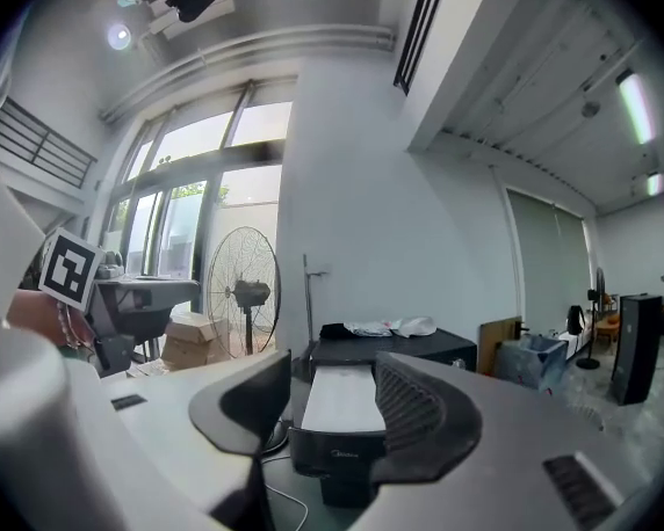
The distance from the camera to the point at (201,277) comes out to 160cm.
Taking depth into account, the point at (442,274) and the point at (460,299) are 27cm apart.
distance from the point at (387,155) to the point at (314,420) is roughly 183cm
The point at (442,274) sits 127cm from the camera.
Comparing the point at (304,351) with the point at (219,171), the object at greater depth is the point at (219,171).
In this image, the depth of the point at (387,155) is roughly 143cm.
